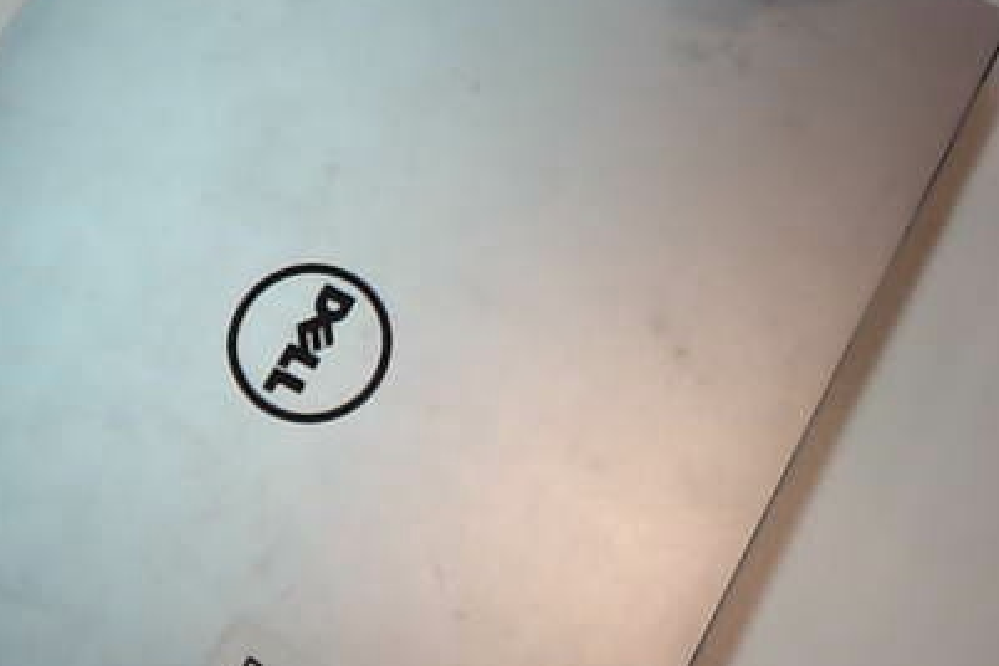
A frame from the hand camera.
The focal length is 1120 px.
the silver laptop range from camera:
11 in.
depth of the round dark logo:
11 in.
